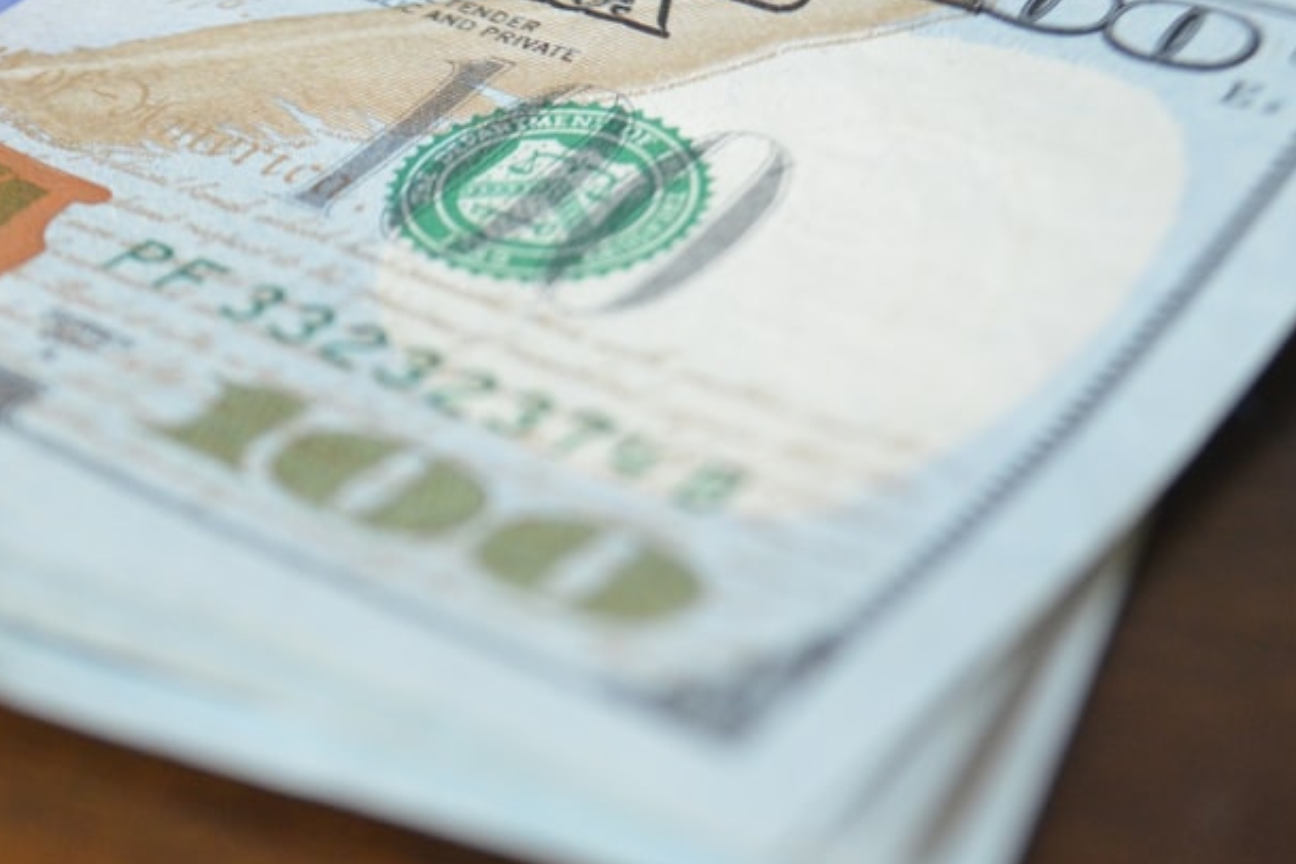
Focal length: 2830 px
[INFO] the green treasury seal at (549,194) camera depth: 14.4cm
